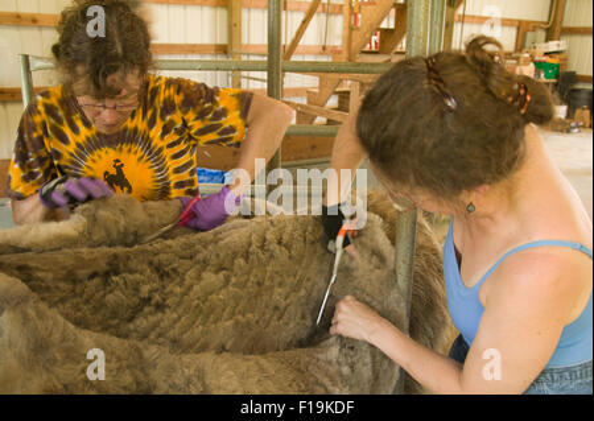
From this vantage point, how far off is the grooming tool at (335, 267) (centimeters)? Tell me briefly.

Roughly 151 cm from the viewpoint.

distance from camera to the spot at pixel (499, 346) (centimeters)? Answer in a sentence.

It's 126 cm away.

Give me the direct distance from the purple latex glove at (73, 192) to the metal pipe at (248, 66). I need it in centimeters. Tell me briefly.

Close to 110 cm.

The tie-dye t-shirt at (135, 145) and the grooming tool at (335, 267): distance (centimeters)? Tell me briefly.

roughly 64 cm

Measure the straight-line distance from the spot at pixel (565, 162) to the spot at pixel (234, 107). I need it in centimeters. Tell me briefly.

roughly 88 cm

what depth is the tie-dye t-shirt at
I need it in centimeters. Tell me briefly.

Maybe 187 cm.

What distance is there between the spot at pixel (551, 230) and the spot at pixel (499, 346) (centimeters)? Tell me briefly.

20 cm or so.

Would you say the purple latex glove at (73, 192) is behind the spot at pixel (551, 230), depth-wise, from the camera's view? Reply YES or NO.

YES

